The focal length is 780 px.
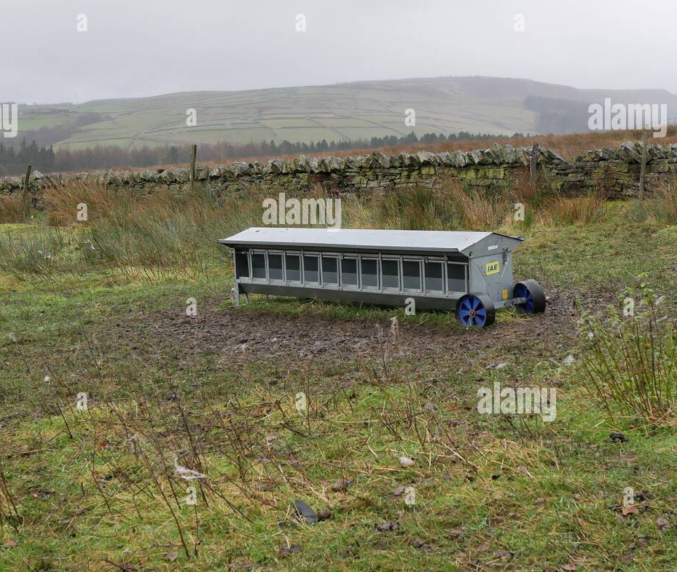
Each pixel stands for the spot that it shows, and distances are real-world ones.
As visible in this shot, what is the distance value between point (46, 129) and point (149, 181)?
123 feet

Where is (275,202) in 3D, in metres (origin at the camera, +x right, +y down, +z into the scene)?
(-1.08, -1.44, 13.29)

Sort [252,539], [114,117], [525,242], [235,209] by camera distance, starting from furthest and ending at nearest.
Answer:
[114,117], [235,209], [525,242], [252,539]

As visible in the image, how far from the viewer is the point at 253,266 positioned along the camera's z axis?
8.78 meters

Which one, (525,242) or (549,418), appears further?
(525,242)

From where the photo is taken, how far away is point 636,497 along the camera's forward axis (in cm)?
343

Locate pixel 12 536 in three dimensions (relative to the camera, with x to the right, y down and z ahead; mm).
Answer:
(-1459, 1121, 3467)

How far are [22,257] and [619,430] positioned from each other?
9997 mm

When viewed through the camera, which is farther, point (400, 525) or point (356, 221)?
point (356, 221)

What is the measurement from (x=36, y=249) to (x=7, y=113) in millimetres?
3761

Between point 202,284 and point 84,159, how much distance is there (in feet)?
90.2

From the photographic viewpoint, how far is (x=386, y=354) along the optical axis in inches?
245

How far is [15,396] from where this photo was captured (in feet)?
18.4

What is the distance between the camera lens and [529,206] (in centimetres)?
1310

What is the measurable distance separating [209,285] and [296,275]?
6.71ft

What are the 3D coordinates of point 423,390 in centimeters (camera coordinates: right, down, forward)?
(55, 67, 511)

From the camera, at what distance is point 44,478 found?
4.10 metres

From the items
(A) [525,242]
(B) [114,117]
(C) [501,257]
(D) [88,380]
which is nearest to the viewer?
(D) [88,380]

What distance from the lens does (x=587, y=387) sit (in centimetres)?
481

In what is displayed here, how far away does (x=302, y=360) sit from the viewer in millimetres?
6152

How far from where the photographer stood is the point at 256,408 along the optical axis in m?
4.99

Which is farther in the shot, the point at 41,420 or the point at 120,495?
the point at 41,420

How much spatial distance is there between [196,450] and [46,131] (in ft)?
168
